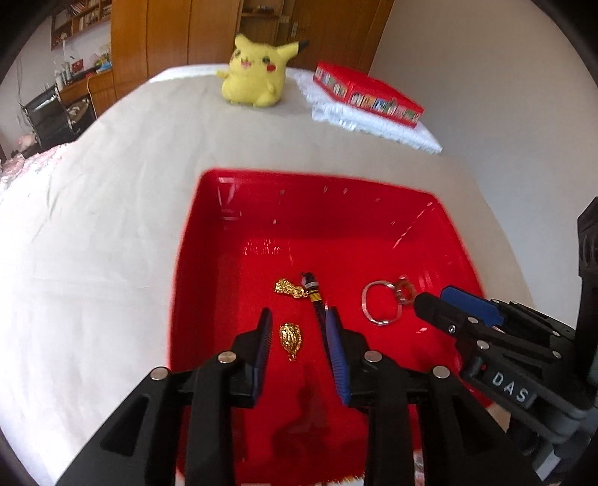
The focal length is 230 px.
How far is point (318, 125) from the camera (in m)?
0.40
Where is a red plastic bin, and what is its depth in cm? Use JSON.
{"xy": [209, 239], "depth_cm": 19.3}
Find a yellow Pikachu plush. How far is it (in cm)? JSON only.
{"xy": [255, 71], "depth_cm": 31.5}
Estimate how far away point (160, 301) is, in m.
0.17
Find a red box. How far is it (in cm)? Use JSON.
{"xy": [368, 94], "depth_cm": 40.3}
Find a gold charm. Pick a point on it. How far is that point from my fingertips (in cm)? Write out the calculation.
Where the fingertips would meet: at (298, 314), depth: about 13.1 cm
Gold charm: at (287, 288), depth: about 20.2 cm
Ahead = object depth - fingertip depth = 20.2 - 13.1 = 7.1 cm
Right of the fingertips: about -1.0 cm
Down from the fingertips: about -0.5 cm
Straight-line distance = sqrt(ahead^2 + right^2 + down^2) = sqrt(7.1^2 + (-1.0)^2 + (-0.5)^2) = 7.2 cm
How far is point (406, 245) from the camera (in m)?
0.27
